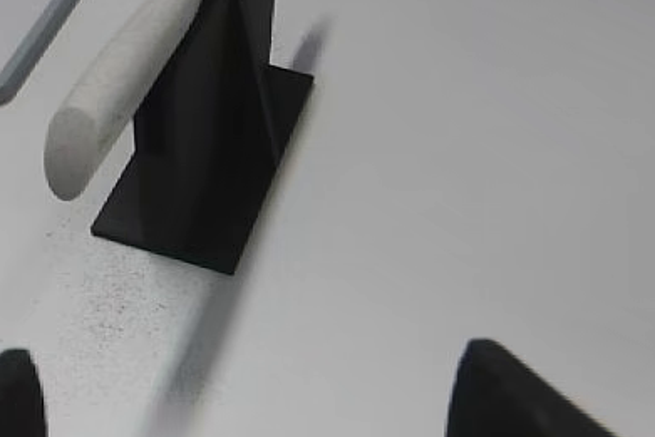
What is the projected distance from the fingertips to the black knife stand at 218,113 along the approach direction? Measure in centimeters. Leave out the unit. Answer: 29.5
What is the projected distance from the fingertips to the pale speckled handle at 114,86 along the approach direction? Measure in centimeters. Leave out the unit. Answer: 17.7
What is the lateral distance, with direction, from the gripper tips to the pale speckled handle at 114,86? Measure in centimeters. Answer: left: 4.4
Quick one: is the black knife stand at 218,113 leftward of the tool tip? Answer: Yep.
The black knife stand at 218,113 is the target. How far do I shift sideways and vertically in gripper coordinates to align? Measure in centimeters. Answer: left: 1.2, then down: 3.7
